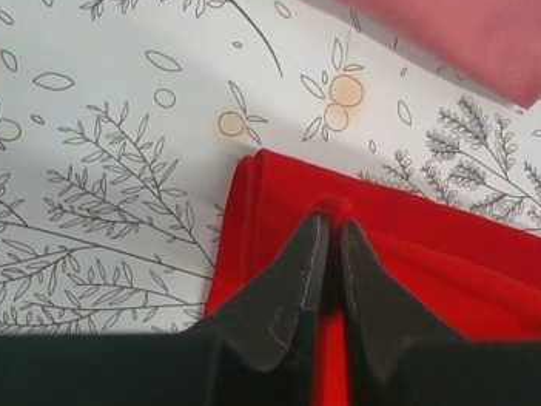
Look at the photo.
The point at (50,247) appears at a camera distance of 18.6 cm.
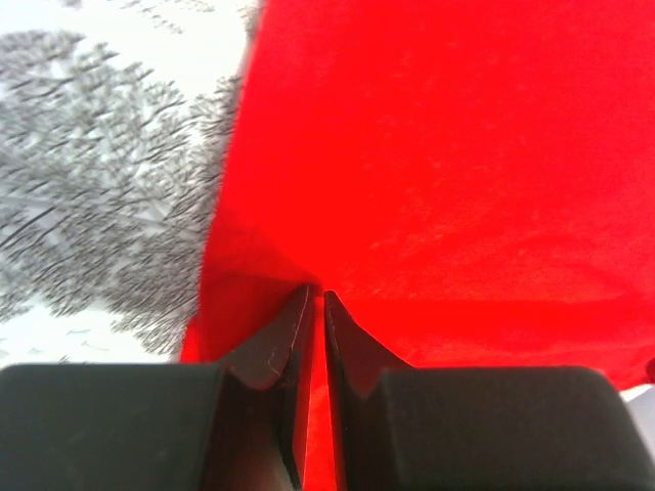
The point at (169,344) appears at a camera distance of 14.3 cm.
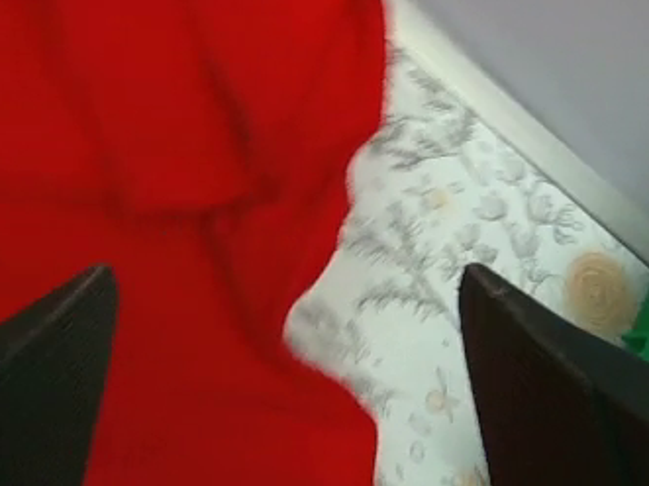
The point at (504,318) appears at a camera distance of 12.2 cm.
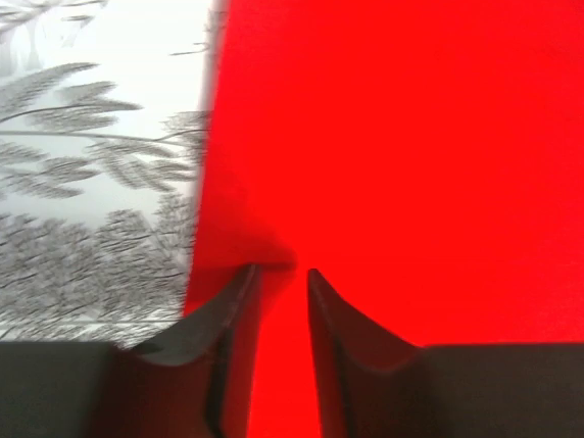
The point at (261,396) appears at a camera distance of 19.0 cm.
